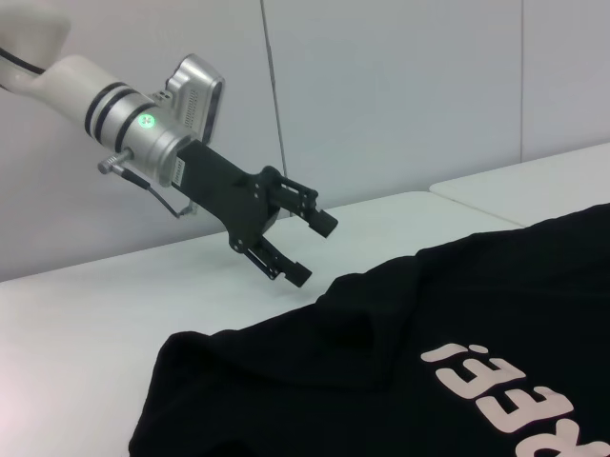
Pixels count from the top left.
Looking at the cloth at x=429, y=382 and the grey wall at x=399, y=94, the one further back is the grey wall.
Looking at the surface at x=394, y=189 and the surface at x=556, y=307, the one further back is the surface at x=394, y=189.
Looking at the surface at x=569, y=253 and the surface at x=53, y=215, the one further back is the surface at x=53, y=215.
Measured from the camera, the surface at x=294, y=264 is 53.6 cm away.
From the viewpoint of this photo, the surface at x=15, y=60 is 50.4 cm away.
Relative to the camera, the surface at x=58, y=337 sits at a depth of 52.7 cm.
